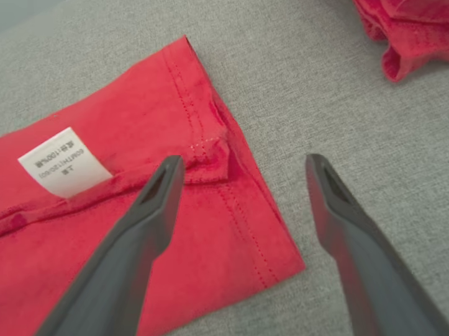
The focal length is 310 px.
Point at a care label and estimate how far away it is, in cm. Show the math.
Pixel: (64, 162)
Endpoints: (43, 143), (84, 190)
Size in pixels = √((84 − 43)² + (190 − 143)²) = 62 px
Actual size ≈ 3.0 cm
Depth = focal length × actual size ÷ size in pixels = 310 × 3.0 ÷ 62 = 15.0 cm
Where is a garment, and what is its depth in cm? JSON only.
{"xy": [21, 239], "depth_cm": 16.2}
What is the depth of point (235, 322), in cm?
12.6
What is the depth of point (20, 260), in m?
0.158
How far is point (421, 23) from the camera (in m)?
0.133
